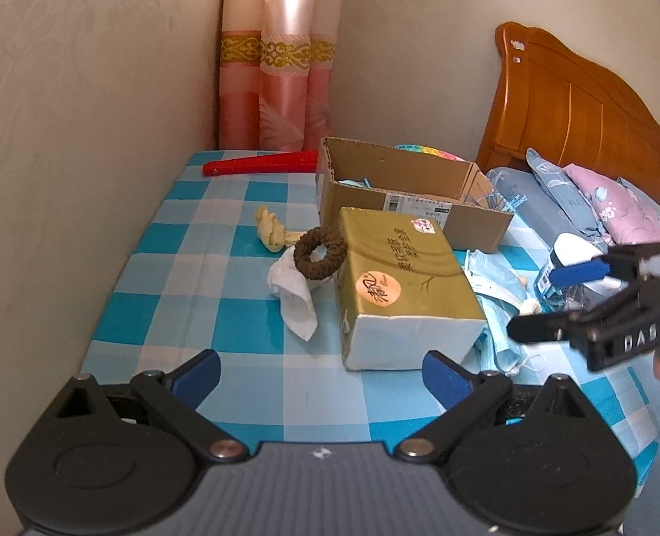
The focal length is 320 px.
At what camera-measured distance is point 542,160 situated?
3.315 feet

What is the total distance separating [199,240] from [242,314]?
11.7cm

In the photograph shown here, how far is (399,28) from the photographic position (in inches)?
36.21

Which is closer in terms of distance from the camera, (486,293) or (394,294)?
(394,294)

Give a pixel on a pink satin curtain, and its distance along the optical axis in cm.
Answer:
(282, 72), 49.7 cm

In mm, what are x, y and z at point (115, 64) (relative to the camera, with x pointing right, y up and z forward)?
(-187, 183, 196)

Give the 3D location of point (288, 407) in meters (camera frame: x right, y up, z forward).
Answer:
(-0.027, -0.093, 0.201)

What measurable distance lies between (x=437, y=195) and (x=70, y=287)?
473mm

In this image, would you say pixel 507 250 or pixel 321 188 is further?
pixel 507 250

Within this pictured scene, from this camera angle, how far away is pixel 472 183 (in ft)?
1.426

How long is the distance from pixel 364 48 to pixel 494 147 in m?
0.603

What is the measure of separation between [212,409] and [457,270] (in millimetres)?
207

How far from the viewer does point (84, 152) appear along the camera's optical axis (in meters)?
0.187

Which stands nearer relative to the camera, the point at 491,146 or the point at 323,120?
the point at 323,120

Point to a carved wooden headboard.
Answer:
(586, 107)

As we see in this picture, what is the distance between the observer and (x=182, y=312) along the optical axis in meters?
0.250

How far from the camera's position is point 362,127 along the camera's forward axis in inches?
46.23

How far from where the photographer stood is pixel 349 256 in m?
0.238

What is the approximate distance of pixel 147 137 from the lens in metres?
0.306
